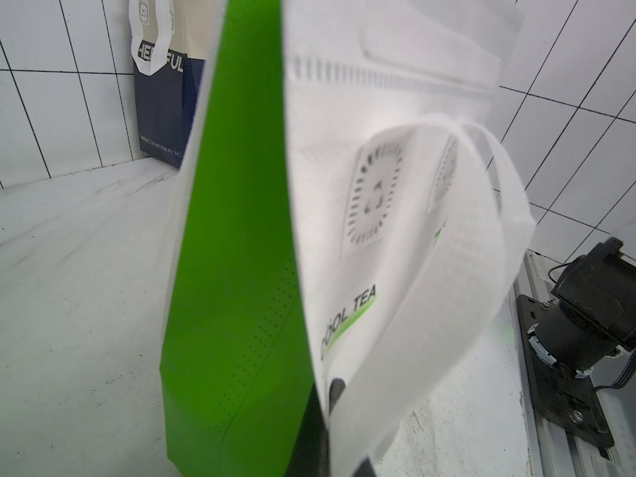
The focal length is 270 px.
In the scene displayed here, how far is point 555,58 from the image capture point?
43.9 cm

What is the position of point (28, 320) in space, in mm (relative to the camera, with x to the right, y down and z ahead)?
(-264, 70, 245)

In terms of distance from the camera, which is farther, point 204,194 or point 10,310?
point 10,310

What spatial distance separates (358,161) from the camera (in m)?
0.062

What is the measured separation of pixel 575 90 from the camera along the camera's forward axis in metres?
0.443

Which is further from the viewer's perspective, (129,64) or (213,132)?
(129,64)

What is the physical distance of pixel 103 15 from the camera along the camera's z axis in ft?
1.446

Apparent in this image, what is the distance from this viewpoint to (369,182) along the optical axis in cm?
6.8

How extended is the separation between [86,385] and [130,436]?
0.057m

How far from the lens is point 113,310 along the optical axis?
269 mm

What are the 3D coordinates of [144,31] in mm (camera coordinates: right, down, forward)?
(-281, -315, 437)

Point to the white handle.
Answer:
[462,289]

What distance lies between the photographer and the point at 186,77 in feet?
1.478

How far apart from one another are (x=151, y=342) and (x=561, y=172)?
2.260ft

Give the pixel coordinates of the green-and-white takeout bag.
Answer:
[350,264]

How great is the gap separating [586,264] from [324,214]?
1.196 ft

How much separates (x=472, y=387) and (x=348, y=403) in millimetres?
285

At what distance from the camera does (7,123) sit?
394 mm

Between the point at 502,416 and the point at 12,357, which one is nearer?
the point at 12,357
